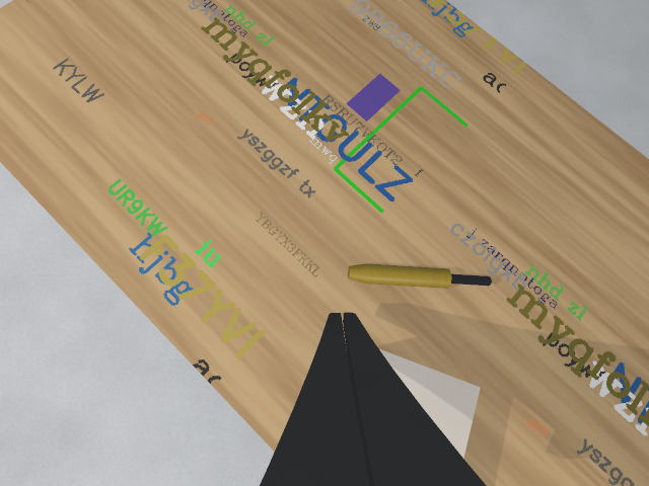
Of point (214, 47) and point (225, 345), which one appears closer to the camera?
point (225, 345)

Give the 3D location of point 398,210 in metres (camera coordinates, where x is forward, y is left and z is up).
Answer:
(0.166, -0.032, 0.015)

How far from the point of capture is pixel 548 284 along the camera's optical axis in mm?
163

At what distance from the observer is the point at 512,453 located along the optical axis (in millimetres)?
144

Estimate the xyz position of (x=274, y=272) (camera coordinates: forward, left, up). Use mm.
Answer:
(155, 21, -12)

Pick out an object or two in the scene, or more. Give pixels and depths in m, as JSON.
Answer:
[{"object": "plug", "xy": [412, 275], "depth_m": 0.151}]

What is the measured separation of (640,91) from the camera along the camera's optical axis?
193mm

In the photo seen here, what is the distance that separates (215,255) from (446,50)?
152mm

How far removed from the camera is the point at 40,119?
0.165 metres

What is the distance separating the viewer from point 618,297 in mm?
163

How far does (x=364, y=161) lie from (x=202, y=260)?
8.3 centimetres

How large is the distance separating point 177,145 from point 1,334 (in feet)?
0.325

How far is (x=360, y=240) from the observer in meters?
0.161

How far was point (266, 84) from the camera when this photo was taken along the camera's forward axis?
0.583 feet

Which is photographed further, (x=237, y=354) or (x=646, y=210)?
(x=646, y=210)

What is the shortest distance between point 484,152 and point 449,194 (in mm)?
29

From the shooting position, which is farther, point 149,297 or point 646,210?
point 646,210

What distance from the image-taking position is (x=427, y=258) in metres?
0.162
